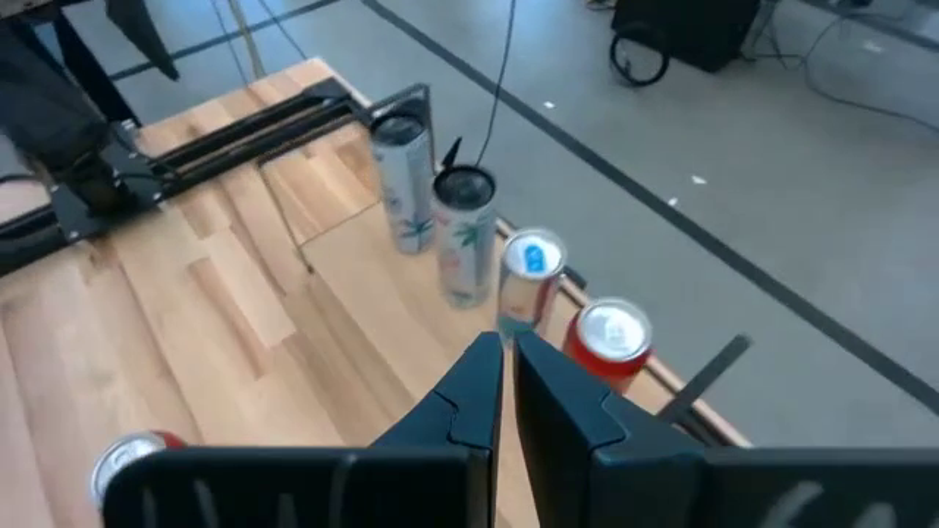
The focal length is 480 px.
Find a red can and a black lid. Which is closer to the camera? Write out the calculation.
Red can: at (128, 445), depth ≈ 36.3 cm
Black lid: at (464, 184), depth ≈ 41.2 cm
Comparison: 36.3 < 41.2
Closer: red can
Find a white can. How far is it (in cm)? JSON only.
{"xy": [399, 131], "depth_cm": 45.0}
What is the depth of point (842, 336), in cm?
145.4
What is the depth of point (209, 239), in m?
0.64
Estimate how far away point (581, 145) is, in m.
1.98
